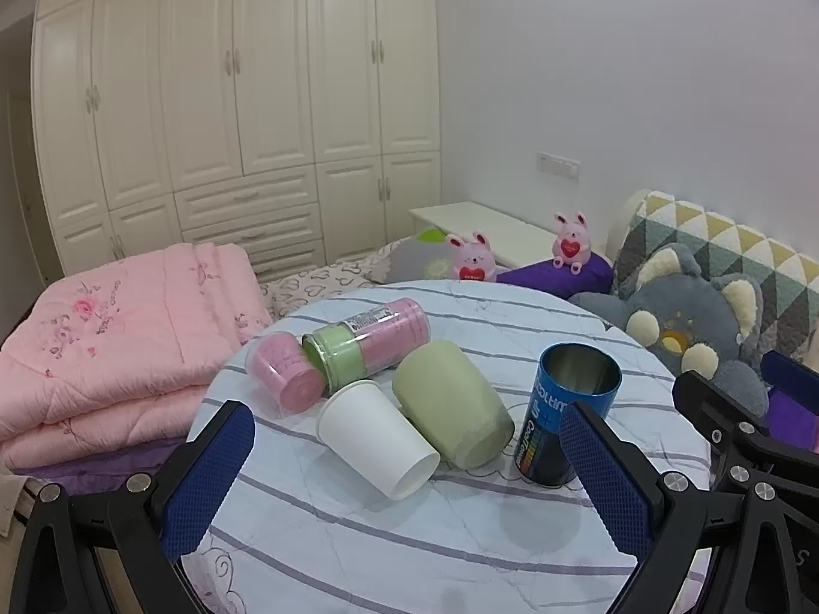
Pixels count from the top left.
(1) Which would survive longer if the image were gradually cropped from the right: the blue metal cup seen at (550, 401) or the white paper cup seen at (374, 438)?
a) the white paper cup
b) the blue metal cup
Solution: a
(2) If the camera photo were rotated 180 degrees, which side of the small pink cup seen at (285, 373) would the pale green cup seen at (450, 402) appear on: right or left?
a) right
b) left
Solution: b
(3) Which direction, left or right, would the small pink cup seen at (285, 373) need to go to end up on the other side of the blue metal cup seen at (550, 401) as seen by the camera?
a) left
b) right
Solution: b
